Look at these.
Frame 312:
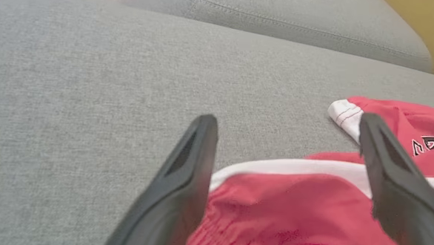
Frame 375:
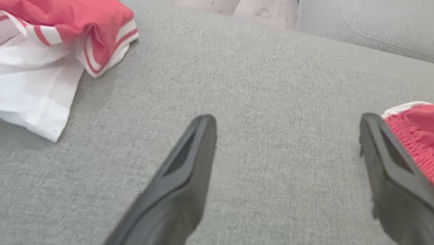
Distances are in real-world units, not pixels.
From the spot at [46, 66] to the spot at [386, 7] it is 65.9 cm.
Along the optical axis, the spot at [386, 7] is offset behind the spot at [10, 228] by 50.0 cm.
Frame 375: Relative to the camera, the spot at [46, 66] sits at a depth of 27.4 cm.
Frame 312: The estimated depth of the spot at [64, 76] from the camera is 24.3 cm.
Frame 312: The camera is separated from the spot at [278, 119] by 26.7 cm.
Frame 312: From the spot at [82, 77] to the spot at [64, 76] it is 1.0 cm.
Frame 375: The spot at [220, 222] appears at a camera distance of 20.1 cm.
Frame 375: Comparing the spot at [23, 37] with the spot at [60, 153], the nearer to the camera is the spot at [60, 153].
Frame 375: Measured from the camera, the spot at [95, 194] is 20.8 cm away.
